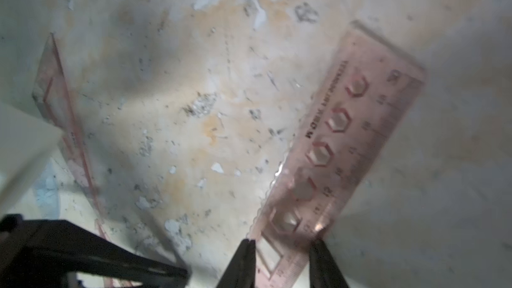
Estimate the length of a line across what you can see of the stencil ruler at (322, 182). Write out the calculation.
True size ≈ 3.0 cm
Opposite edges: (283, 161), (350, 197)
Size in the image = sqrt((350 - 283)^2 + (197 - 161)^2) = 76 px
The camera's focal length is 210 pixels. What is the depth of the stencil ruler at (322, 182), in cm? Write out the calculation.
Distance from the camera = focal length * true size / size in the image = 210 * 3.0 / 76 = 8.3 cm
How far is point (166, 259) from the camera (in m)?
0.143
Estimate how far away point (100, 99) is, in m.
0.140
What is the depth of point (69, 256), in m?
0.100
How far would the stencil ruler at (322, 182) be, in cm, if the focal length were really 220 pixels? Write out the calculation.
Distance from the camera = focal length * true size / size in the image = 220 * 3.0 / 76 = 8.7 cm
